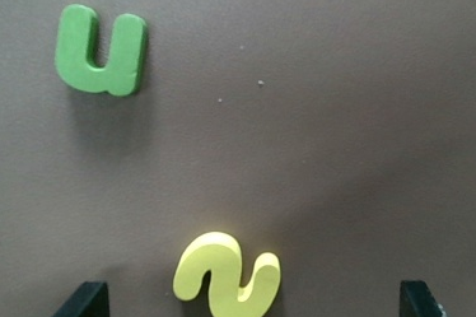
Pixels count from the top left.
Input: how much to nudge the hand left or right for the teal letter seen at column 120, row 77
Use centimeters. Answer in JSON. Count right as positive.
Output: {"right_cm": -3.7}
